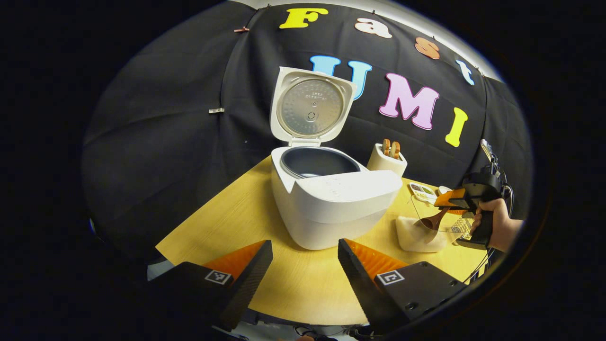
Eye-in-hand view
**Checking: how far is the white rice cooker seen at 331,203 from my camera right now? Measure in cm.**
19.6 cm

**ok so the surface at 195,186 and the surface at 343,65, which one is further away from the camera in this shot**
The surface at 195,186

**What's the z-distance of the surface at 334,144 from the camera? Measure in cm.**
79.0 cm

